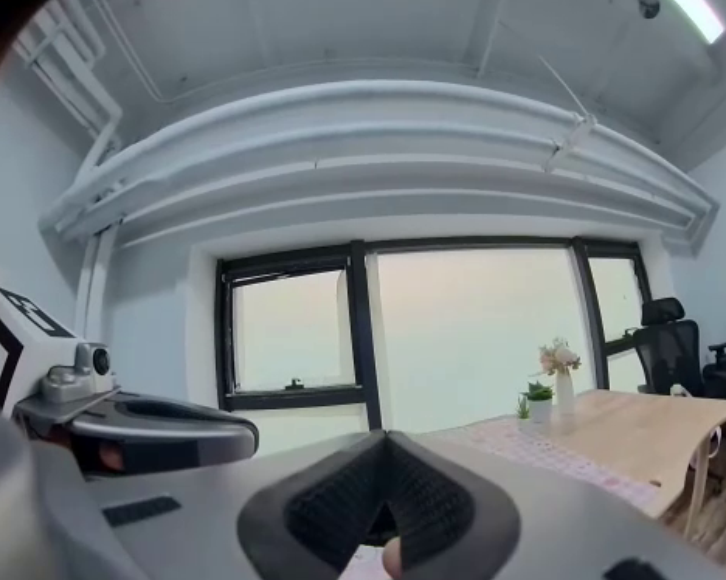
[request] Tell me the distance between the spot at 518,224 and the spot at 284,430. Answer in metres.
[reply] Roughly 1.955 metres
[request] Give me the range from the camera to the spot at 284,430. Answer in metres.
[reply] Roughly 1.240 metres
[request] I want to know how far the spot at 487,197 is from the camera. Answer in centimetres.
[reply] Roughly 123.6 centimetres
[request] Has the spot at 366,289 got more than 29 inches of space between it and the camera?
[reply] Yes
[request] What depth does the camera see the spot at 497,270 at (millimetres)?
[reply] Roughly 1479 millimetres
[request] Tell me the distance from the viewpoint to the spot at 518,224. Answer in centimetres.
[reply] Roughly 131.1 centimetres
